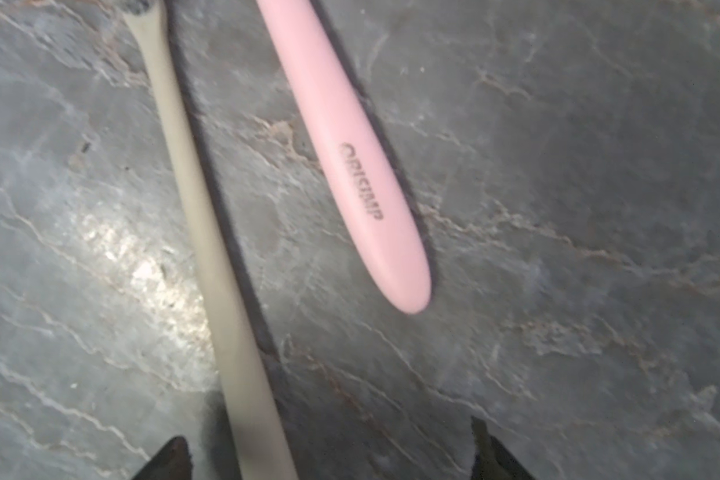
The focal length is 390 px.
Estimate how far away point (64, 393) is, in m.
0.106
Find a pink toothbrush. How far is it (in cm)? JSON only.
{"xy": [325, 100], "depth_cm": 9.1}
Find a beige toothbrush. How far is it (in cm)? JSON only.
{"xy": [192, 215], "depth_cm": 9.9}
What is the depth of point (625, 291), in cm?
10.0
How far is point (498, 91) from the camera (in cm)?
9.8
